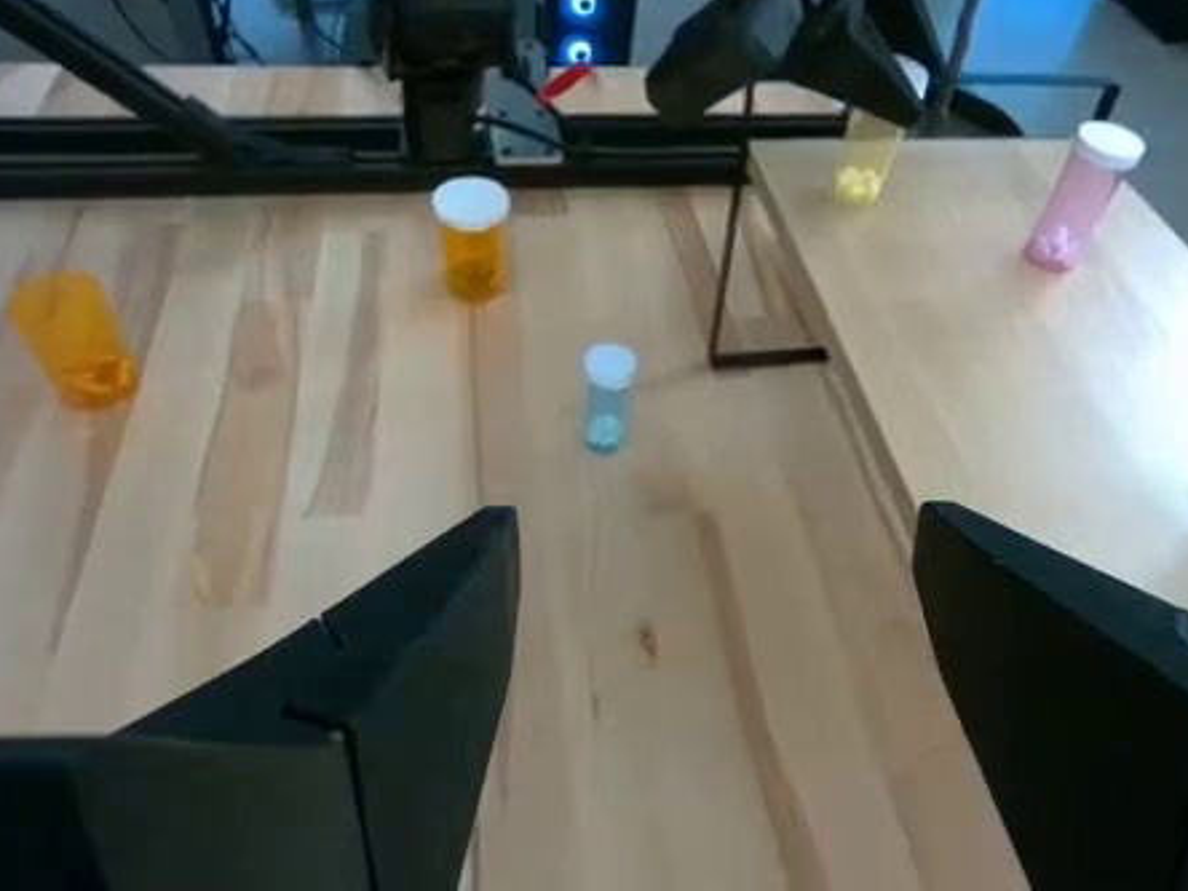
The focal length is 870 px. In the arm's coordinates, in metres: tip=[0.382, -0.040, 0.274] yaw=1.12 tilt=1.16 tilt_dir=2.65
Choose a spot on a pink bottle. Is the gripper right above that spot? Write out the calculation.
Pink bottle: at (1109, 145)
Spot straight below the gripper: below the image
Offset right in the image ≈ 0.180 m
Offset up in the image ≈ 0.258 m
Image right, in the arm's axes = (cos(yaw), sin(yaw)) = (cos(1.12), sin(1.12)) = (0.436, 0.900)
Image up, in the arm's axes = (-sin(yaw), cos(yaw)) = (-0.900, 0.436)
Move = offset right × image right + offset up × image up = 0.180 × (0.436, 0.900) + 0.258 × (-0.900, 0.436) = (-0.154, 0.274) m
Goal = tip + move = (0.382, -0.040) + (-0.154, 0.274) = (0.228, 0.234) m
Distance to move = √((-0.154)² + 0.274²) = 0.314 m
Lined up (within 0.02 m)? 0.314 ≥ 0.02, so no
